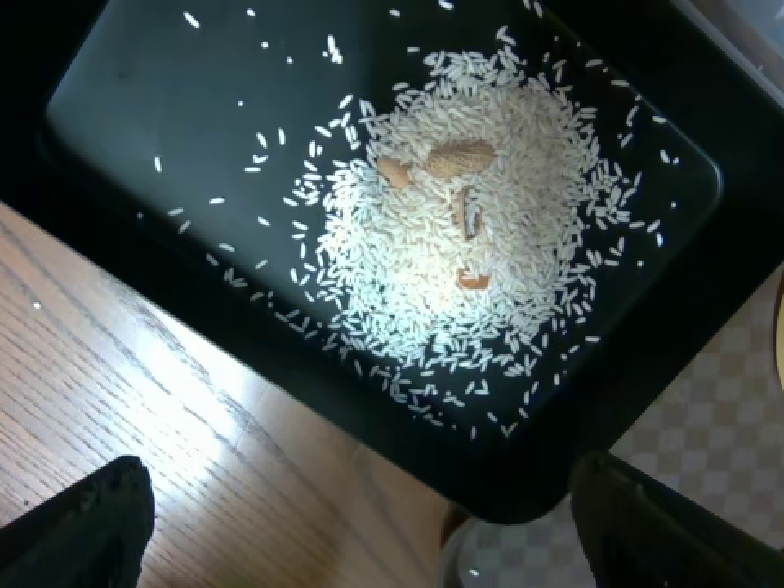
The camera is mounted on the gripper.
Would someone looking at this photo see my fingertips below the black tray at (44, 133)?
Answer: Yes.
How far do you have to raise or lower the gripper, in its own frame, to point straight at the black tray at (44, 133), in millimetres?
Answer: Up by 37 millimetres.
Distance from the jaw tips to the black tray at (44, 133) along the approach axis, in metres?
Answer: 0.149 metres.
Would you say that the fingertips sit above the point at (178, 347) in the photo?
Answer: No.
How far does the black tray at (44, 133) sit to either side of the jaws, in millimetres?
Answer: Left by 126 millimetres.
